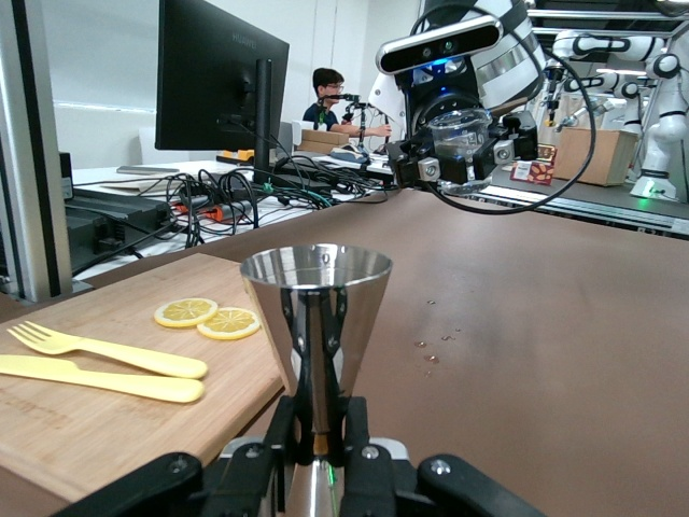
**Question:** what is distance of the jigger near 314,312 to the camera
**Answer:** 109 millimetres

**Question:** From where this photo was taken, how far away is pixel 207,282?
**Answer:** 487 millimetres

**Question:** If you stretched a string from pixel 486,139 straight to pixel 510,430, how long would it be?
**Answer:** 236 millimetres

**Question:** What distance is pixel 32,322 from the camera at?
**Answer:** 359 millimetres

